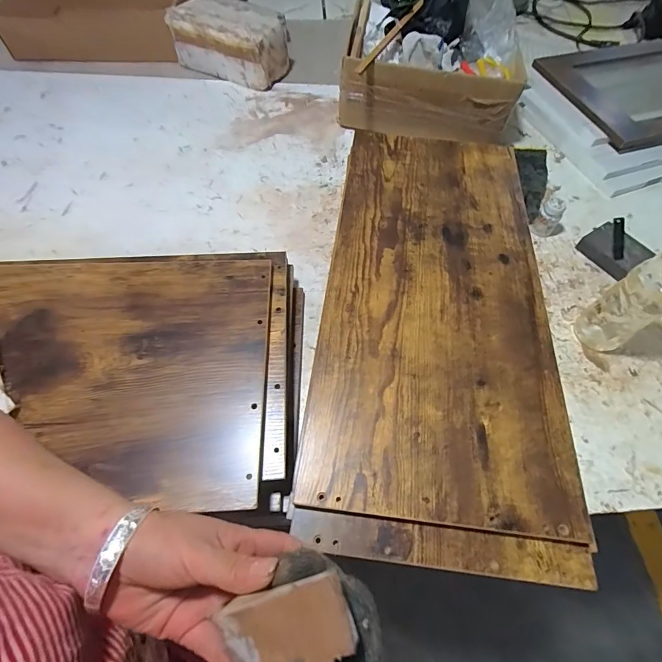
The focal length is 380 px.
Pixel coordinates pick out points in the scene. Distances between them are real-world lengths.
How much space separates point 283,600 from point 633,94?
108.3cm

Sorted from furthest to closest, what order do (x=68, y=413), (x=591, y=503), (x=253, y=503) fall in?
(x=591, y=503) → (x=68, y=413) → (x=253, y=503)

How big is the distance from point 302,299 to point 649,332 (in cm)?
50.3

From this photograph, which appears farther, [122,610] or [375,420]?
[375,420]

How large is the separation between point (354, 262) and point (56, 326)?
0.352 m

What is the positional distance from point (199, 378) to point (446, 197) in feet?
1.431

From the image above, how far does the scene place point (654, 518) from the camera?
1194 millimetres

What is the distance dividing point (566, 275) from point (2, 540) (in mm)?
696

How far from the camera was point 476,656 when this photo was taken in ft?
3.675

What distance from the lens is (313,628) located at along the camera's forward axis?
20.7cm

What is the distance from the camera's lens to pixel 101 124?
740 mm

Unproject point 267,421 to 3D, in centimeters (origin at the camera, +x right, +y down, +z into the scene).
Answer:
(-6.2, 8.8, 37.9)

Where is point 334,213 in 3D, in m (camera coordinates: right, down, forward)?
(0.008, -0.197, 0.618)

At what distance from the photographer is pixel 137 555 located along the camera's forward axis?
240mm

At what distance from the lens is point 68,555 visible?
24.6 centimetres

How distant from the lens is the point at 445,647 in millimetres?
1168

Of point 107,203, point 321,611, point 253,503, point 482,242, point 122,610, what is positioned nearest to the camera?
point 321,611

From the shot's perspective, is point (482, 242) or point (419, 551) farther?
point (482, 242)

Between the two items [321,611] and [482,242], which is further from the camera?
[482,242]

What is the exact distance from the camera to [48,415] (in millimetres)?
378

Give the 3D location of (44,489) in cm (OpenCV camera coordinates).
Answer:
(-18.6, 10.2, 25.9)

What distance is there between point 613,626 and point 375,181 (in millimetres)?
1371

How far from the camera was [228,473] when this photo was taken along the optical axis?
0.350 meters
